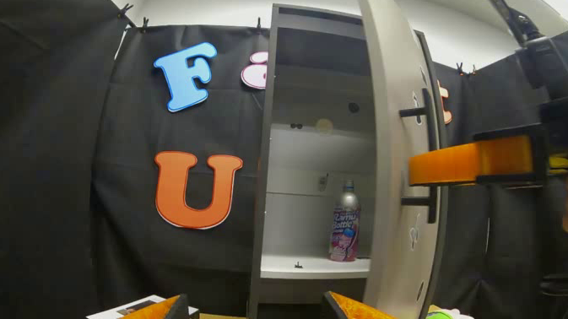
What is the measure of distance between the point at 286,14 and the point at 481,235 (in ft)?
4.352

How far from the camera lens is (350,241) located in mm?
534

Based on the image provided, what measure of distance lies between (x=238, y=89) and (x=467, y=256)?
4.414ft

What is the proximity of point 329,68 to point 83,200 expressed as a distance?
0.981m

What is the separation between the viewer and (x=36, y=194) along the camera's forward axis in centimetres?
58.1

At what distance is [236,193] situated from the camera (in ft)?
2.929

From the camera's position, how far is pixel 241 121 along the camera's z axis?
39.67 inches

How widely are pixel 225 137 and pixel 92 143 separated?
0.519 metres

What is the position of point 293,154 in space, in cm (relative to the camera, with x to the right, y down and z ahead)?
(2.6, -1.8, 75.6)

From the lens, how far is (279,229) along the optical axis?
71.3 cm

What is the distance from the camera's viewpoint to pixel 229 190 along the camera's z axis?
2.940 ft

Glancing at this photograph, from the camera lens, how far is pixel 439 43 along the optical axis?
4.195ft

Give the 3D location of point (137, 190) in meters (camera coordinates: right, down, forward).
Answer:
(-0.512, 0.117, 0.844)

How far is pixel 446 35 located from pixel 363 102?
3.771ft

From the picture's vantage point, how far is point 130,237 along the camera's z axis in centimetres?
80.0

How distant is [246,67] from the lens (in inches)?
40.89

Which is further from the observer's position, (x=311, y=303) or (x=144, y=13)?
(x=144, y=13)

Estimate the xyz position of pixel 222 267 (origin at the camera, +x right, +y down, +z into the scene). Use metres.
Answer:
(-0.201, 0.404, 0.812)

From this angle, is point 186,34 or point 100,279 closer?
point 100,279

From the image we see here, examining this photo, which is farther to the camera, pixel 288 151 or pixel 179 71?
pixel 179 71

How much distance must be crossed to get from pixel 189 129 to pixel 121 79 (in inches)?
16.11
